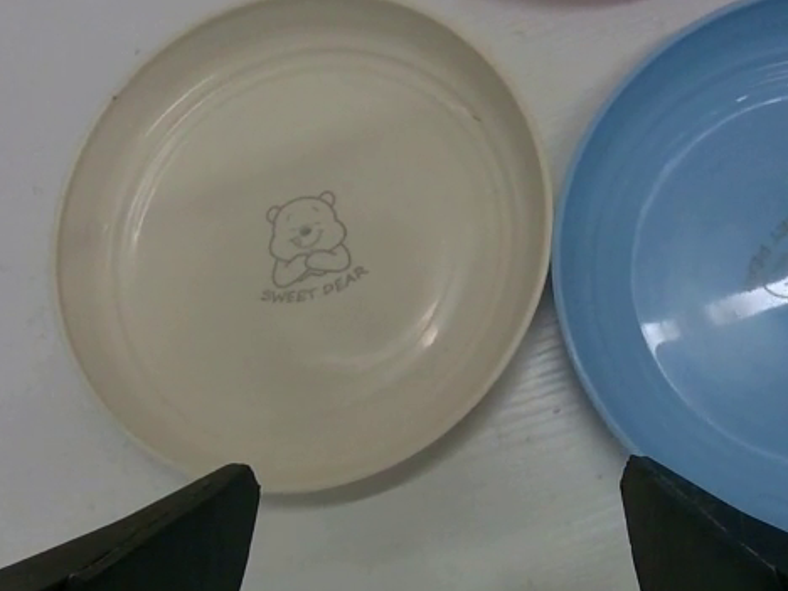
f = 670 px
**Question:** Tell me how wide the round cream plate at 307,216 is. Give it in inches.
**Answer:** 8.1

